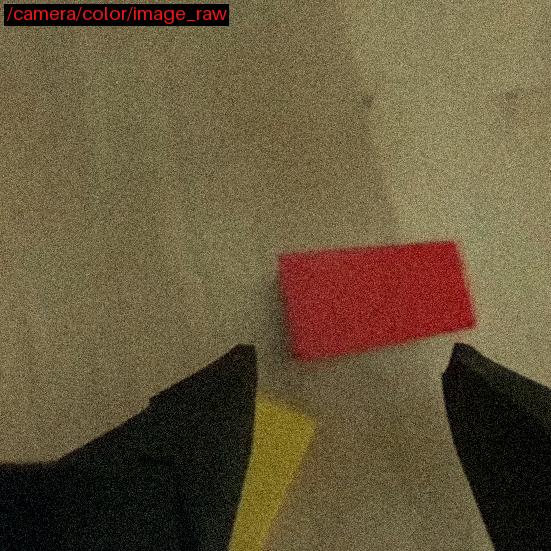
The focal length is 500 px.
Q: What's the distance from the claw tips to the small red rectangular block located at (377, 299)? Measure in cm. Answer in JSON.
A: {"value_cm": 3.8}
